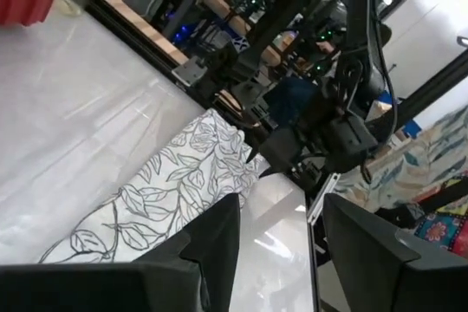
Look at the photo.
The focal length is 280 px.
Operator: What's the fingertip-to-target distance if the target is the leaf-print cloth seen at (198,170)?
Robot: 38.1 centimetres
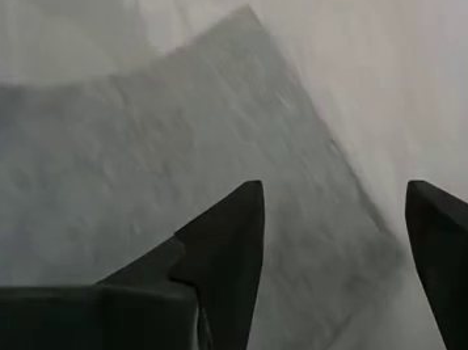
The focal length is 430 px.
Operator: What's the fingertip-to-target distance if the target is the grey cloth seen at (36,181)?
Robot: 11.6 centimetres
